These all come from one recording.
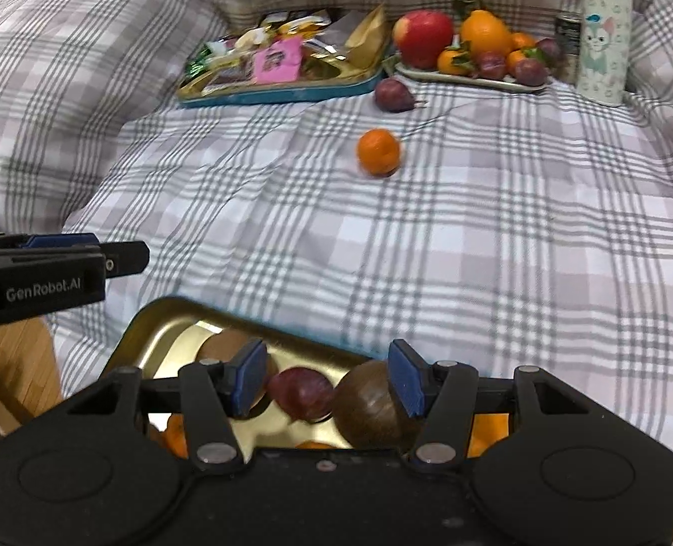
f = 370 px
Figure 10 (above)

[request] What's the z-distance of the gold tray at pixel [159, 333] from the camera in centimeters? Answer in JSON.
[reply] {"estimate_cm": 29.0}
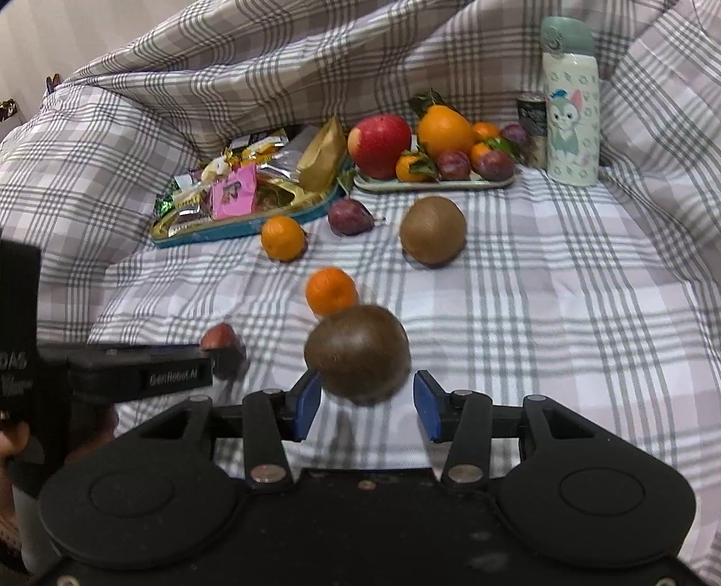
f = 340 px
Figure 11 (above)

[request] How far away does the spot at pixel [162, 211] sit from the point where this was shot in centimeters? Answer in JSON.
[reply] {"estimate_cm": 42.1}
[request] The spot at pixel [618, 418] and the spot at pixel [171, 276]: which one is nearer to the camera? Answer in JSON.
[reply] {"estimate": "spot at pixel [618, 418]"}
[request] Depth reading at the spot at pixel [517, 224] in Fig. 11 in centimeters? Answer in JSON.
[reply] {"estimate_cm": 29.2}
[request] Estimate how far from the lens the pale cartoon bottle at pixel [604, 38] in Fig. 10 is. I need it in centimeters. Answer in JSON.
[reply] {"estimate_cm": 26.9}
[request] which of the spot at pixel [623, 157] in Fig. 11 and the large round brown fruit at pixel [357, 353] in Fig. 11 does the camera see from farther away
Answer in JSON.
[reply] {"estimate": "spot at pixel [623, 157] in Fig. 11"}
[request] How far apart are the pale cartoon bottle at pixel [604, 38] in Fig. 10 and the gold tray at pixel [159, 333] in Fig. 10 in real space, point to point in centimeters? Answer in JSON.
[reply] {"estimate_cm": 54.1}
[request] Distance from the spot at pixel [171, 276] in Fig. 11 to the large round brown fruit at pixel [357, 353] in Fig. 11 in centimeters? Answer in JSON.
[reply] {"estimate_cm": 31.5}
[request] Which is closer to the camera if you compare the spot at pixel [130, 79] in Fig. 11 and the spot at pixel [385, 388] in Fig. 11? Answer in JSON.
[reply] {"estimate": "spot at pixel [385, 388] in Fig. 11"}
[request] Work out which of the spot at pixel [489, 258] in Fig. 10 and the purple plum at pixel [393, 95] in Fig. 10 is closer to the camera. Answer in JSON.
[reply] {"estimate": "spot at pixel [489, 258] in Fig. 10"}
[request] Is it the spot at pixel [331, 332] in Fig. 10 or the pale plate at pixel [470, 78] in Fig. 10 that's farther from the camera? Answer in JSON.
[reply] {"estimate": "pale plate at pixel [470, 78] in Fig. 10"}
